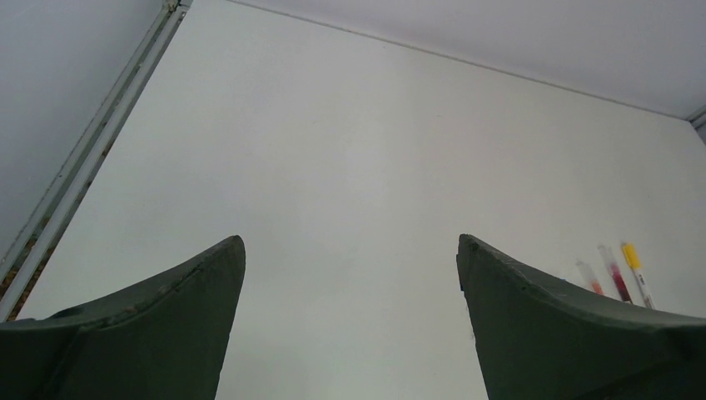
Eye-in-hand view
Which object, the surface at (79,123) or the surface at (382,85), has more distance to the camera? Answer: the surface at (382,85)
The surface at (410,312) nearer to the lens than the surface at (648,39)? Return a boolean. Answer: true
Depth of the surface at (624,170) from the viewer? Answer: 26.2 inches
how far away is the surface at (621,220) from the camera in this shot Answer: 23.2 inches
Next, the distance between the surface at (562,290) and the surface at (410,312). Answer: 13.7 inches
